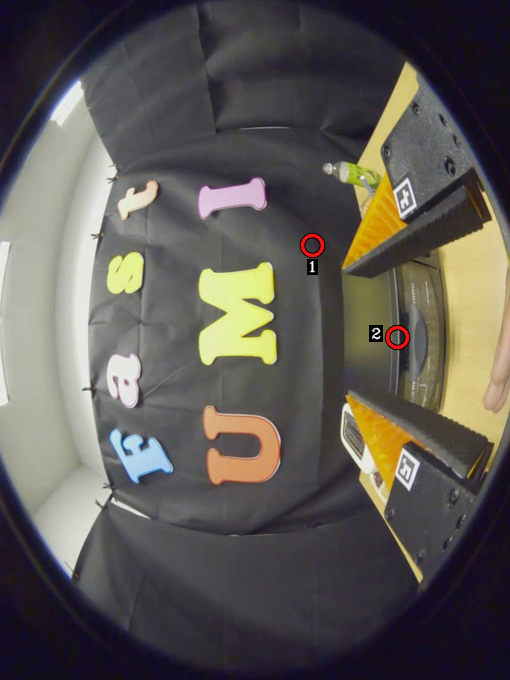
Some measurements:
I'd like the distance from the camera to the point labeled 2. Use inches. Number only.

10.6

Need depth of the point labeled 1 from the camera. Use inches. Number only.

28.4

